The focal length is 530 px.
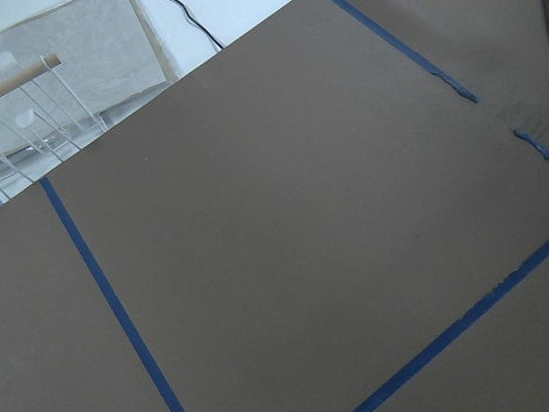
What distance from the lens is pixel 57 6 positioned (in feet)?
2.883

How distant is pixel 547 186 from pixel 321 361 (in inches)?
10.17

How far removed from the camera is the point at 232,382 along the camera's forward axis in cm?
46.4

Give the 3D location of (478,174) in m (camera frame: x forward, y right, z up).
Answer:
(0.504, 0.193, 0.030)

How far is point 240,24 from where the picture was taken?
792mm

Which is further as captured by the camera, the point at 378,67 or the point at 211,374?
the point at 378,67

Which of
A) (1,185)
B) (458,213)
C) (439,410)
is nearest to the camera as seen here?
(439,410)

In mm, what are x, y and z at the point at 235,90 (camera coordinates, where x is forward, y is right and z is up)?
(602, -44, 132)

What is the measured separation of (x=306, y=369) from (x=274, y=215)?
0.488ft

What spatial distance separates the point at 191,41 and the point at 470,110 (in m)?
0.444

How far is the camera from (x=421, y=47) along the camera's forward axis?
57.9 centimetres

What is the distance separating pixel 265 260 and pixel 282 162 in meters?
0.107

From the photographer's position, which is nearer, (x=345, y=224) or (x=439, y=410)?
(x=439, y=410)

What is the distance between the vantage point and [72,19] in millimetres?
855

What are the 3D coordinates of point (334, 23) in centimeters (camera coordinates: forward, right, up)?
(61.8, 7.1, 21.5)

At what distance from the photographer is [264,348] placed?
1.547ft

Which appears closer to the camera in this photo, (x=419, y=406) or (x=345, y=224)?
(x=419, y=406)

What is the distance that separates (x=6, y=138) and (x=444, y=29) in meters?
0.604

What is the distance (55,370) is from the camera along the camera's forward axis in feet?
1.634

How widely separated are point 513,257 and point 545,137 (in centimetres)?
12.9

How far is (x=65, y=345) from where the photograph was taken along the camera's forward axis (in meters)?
0.507

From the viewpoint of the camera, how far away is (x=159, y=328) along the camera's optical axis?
1.633 feet

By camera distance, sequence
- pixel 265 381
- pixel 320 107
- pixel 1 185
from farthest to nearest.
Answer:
1. pixel 1 185
2. pixel 320 107
3. pixel 265 381
